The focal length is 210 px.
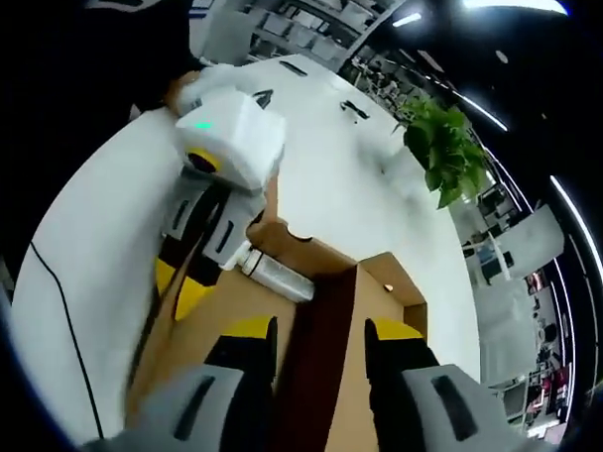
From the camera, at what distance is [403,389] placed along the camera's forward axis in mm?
42

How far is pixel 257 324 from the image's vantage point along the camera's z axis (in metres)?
0.10

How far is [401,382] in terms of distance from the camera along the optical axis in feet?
0.15

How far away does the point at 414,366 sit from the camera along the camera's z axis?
0.178 ft
